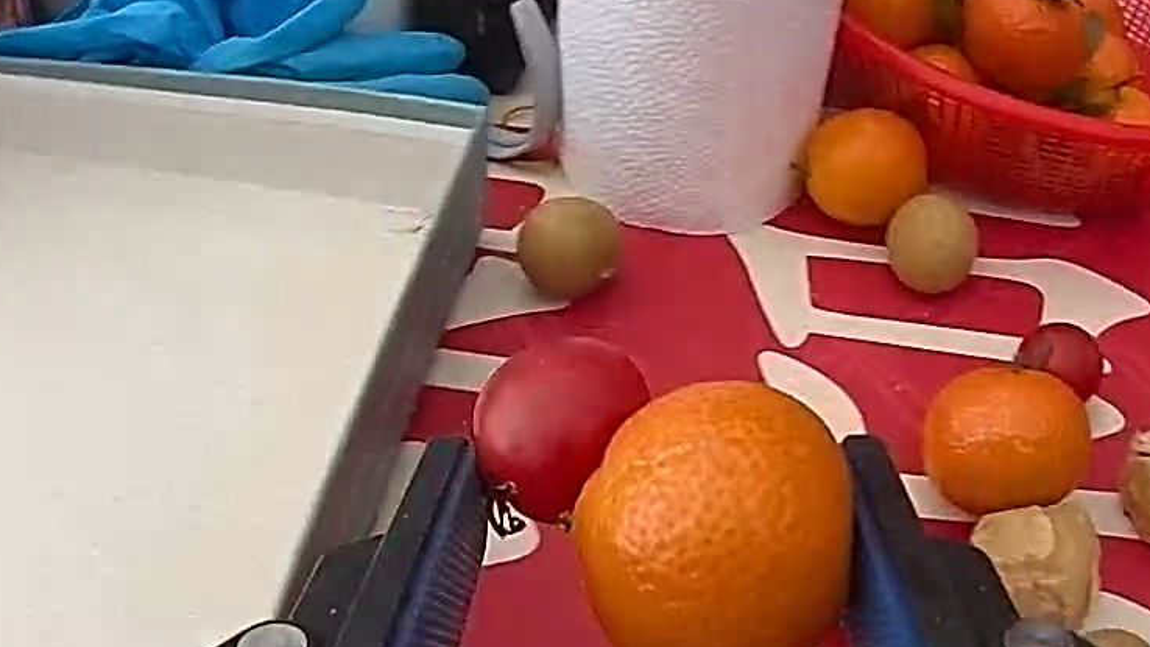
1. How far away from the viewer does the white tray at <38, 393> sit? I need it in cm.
Approximately 21 centimeters.
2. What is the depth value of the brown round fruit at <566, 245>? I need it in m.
It's roughly 0.23 meters from the lens.
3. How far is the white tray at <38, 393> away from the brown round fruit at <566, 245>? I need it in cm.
My estimate is 14 centimeters.
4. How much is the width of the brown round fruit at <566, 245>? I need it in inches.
Just about 1 inch.
